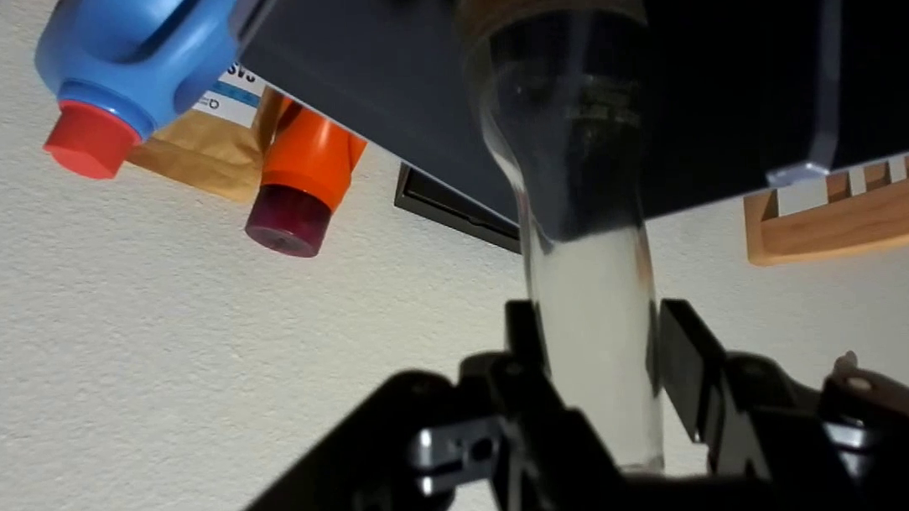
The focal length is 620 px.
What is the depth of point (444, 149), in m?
0.219
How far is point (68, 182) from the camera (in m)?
0.643
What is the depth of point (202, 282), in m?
0.678
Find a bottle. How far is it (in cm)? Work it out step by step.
Location: (137, 44)
Endpoints: (39, 73), (221, 73)
Apparent span = 221 - 39 = 182 px
True span ≈ 14.0 cm
Distance = focal length · true span / apparent span = 620 · 14.0 / 182 = 47.7 cm
